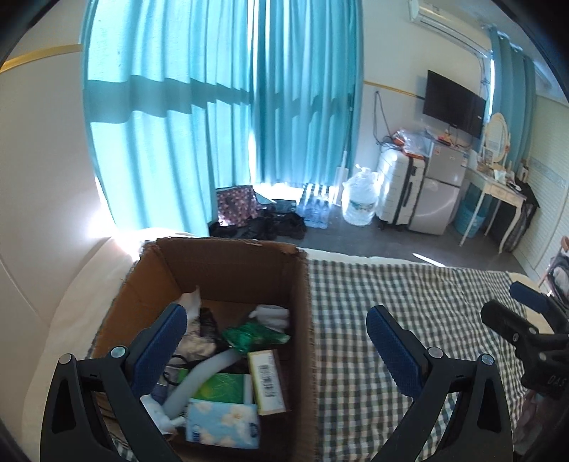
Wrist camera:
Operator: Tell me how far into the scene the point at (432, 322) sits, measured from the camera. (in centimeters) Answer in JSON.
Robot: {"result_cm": 32.5}
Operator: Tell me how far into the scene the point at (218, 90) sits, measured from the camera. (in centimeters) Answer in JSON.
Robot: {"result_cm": 109.3}
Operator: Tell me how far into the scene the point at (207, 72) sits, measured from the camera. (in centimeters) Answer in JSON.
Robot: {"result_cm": 84.8}
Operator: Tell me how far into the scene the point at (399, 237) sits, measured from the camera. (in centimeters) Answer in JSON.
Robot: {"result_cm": 156.9}
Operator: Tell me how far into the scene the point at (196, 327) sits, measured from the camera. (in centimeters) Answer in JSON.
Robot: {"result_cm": 26.6}
